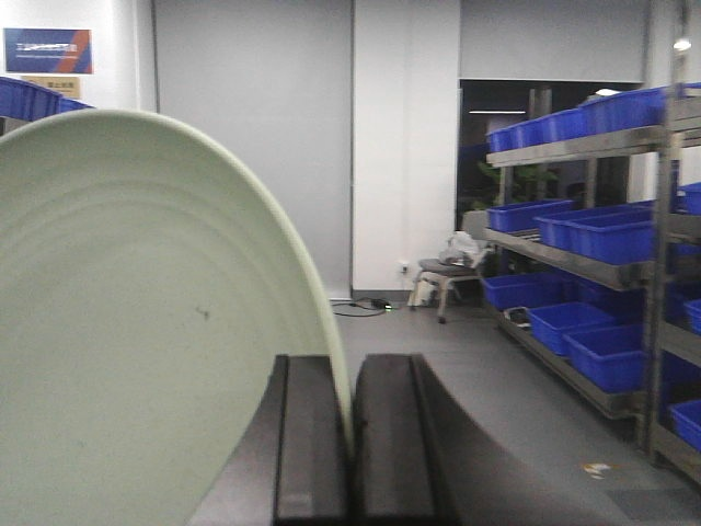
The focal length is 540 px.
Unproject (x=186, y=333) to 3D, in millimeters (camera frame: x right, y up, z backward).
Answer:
(-49, -27, -163)

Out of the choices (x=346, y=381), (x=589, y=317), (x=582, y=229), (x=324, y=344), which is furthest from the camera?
(x=589, y=317)

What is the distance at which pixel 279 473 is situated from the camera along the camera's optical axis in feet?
0.254

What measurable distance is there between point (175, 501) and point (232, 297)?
0.214 feet

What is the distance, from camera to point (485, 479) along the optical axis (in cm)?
7.4

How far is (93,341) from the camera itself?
0.172 metres

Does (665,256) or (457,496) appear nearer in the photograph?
(457,496)

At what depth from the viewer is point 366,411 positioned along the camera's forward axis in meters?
0.091

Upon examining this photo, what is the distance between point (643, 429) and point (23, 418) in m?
2.275

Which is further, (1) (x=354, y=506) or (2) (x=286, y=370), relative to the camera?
(2) (x=286, y=370)

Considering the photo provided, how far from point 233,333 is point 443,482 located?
0.312 feet

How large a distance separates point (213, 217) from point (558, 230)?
2605 mm

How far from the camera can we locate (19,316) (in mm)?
171

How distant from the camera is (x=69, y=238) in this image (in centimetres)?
17.0

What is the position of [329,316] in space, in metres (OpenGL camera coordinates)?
(-0.004, -0.015, -0.116)

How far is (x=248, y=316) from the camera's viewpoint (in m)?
0.154

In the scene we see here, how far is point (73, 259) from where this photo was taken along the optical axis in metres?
0.171

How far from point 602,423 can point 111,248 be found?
2.454 meters

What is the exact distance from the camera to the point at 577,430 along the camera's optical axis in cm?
218.6

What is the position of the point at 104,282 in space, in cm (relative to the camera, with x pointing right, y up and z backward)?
(-7.7, -1.2, -17.0)

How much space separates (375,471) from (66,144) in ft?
0.433

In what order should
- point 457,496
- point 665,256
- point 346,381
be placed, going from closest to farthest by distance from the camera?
1. point 457,496
2. point 346,381
3. point 665,256

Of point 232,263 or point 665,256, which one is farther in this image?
point 665,256
